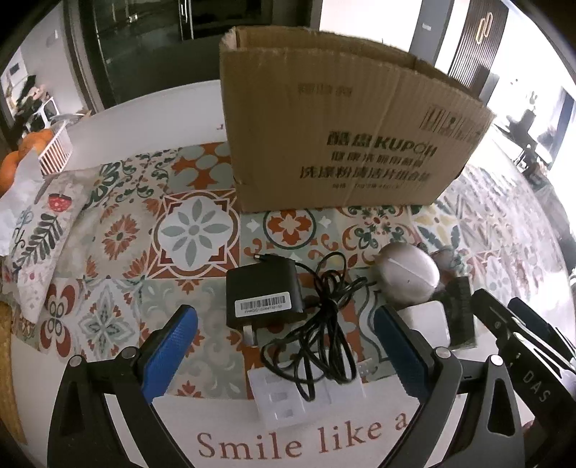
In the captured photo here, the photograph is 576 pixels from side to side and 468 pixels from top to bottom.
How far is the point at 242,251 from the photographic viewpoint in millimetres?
192

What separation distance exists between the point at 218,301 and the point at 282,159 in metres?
0.12

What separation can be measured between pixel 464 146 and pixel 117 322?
0.36 m

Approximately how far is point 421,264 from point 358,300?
63 millimetres

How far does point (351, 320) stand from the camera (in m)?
0.17

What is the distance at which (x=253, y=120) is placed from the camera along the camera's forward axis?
11.9cm

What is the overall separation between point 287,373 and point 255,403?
40 millimetres

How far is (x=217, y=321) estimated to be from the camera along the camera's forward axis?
162 mm

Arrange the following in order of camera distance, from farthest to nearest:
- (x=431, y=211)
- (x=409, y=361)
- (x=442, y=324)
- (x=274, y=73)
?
1. (x=431, y=211)
2. (x=442, y=324)
3. (x=274, y=73)
4. (x=409, y=361)

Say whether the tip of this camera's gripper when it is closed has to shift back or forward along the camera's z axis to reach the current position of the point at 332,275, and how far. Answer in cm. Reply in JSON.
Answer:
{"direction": "forward", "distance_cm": 5.1}

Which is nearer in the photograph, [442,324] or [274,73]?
[274,73]

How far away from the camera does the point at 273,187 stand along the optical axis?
0.18 meters

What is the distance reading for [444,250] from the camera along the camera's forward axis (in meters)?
0.18

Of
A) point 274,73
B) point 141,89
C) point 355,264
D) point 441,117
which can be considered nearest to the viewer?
point 274,73

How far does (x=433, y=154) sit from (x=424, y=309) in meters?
0.13

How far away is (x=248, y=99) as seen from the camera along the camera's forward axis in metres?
0.10

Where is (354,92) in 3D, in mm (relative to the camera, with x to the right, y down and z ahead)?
(41, -91, 104)

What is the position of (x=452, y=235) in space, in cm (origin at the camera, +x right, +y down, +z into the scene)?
(20.7, -1.2, 21.7)

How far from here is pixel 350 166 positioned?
16.5cm

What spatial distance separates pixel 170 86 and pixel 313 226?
0.56 m

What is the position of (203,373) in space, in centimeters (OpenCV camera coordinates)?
(-6.3, 9.8, 14.1)

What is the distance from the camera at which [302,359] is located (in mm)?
136

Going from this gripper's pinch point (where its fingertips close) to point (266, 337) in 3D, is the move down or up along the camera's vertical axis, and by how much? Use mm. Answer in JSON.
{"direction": "down", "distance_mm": 36}

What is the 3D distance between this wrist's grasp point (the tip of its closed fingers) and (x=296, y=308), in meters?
0.01

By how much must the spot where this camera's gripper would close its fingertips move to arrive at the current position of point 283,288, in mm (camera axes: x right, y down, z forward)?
(-1, -6, 12)

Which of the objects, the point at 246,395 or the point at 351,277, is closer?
the point at 246,395

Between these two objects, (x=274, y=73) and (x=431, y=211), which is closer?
(x=274, y=73)
